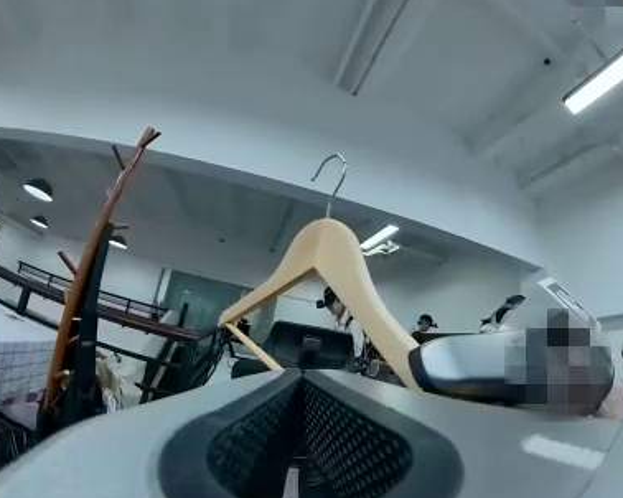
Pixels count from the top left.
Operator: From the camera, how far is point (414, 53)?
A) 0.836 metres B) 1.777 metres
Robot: B)
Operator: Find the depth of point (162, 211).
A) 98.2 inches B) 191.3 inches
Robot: B)
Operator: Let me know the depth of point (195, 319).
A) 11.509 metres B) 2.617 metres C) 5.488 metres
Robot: C)
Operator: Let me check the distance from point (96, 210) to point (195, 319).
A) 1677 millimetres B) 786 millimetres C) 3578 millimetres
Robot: C)
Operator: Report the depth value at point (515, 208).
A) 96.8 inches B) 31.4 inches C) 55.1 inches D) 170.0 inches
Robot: A)
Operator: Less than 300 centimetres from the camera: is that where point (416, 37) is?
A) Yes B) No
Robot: A)
